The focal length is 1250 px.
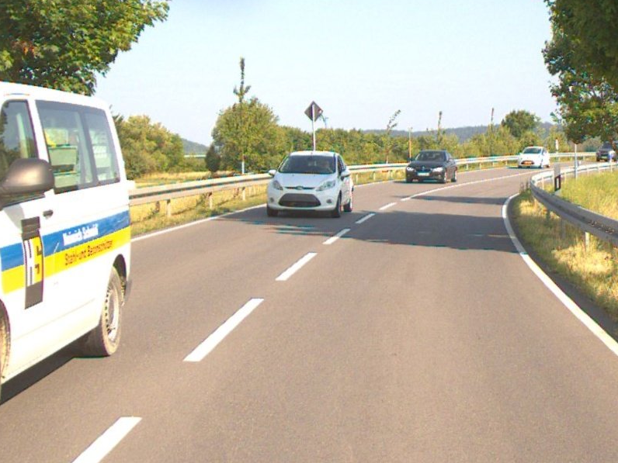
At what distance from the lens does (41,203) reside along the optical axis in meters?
7.76

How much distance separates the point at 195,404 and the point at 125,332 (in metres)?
2.81

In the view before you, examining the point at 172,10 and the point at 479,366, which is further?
the point at 172,10

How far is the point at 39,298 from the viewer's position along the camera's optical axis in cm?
765

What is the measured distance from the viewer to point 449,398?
7.90 metres

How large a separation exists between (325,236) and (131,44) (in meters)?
4.92

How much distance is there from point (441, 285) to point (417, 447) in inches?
324

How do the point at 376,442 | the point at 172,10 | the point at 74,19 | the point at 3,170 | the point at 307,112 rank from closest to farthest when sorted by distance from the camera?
the point at 376,442 < the point at 3,170 < the point at 74,19 < the point at 172,10 < the point at 307,112

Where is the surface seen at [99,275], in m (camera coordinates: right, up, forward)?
(-1.46, -0.29, 9.00)

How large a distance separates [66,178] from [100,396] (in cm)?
131

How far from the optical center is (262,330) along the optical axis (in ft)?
35.7

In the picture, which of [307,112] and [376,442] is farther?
[307,112]

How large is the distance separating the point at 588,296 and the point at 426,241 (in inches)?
324

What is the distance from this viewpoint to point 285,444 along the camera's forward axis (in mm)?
6746

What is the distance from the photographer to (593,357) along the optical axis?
9563 mm

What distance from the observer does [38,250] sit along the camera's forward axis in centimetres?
758

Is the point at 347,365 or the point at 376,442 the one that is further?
the point at 347,365

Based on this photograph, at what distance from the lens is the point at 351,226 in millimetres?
25232

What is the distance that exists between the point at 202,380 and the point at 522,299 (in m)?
5.55

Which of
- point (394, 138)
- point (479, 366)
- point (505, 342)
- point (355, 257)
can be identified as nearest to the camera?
point (479, 366)

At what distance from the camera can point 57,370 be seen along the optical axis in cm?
884

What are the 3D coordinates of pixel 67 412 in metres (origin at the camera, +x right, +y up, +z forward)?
(-1.41, -1.01, 7.60)

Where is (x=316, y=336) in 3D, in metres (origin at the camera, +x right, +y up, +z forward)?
(0.07, -0.84, 10.66)
